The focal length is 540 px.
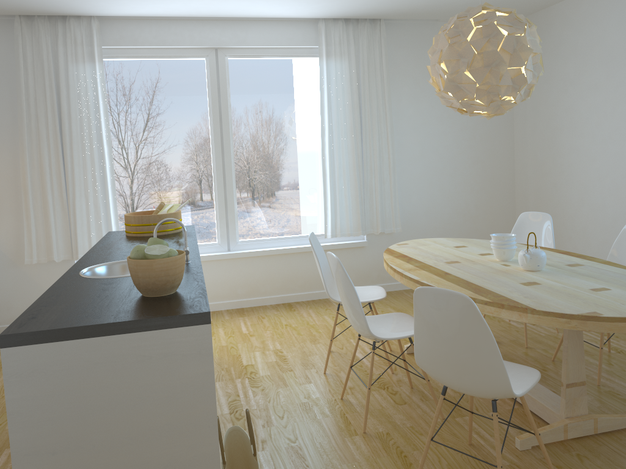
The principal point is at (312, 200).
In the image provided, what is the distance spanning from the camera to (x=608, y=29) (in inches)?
173

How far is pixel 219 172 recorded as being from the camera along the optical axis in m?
5.11

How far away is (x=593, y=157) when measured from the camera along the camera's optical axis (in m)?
4.66

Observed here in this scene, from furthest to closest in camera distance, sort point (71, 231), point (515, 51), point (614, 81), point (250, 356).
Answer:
point (71, 231), point (614, 81), point (250, 356), point (515, 51)

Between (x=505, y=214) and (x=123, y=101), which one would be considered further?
(x=505, y=214)

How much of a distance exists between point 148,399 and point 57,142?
11.8ft

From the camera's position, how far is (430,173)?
18.2 ft

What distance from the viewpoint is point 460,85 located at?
293 cm

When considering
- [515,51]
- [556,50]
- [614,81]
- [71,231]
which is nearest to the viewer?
[515,51]

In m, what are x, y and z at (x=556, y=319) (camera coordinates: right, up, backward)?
(1.01, -0.49, -2.24)

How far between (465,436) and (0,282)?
13.2 ft

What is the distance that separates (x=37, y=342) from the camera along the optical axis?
5.20 feet

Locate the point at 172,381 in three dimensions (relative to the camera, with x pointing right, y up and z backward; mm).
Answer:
(-436, -564, -1683)

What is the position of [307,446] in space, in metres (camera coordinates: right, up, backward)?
(-0.03, -1.21, -2.65)

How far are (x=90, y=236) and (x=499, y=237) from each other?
3.39 meters

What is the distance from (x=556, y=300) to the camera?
2.41 meters

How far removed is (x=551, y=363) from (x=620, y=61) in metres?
2.48

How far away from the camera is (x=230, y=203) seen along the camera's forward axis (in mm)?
5155

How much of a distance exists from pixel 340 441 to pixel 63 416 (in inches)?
58.9

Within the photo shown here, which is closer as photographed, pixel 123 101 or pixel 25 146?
pixel 25 146

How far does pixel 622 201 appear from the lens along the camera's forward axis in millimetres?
4384

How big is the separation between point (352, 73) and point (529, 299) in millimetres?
3296
